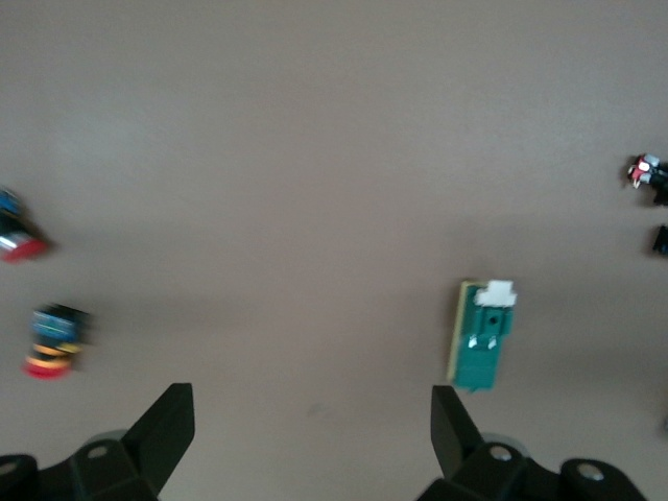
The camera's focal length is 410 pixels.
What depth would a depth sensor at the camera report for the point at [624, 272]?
Approximately 47.7 cm.
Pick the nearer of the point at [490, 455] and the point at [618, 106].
The point at [490, 455].
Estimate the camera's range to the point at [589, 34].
Approximately 42.6 cm.
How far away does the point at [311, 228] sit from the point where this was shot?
Approximately 44.9 cm.
